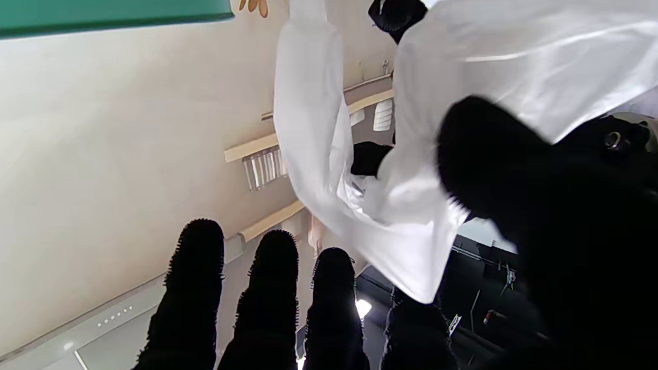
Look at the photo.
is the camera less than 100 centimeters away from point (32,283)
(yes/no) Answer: Yes
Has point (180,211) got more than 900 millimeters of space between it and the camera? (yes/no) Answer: No
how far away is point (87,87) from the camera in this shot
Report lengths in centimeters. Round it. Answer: 52 centimeters
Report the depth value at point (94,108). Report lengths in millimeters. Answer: 539 millimeters
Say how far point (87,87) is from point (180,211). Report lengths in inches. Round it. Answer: 11 inches
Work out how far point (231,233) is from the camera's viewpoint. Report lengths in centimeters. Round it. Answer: 81 centimeters
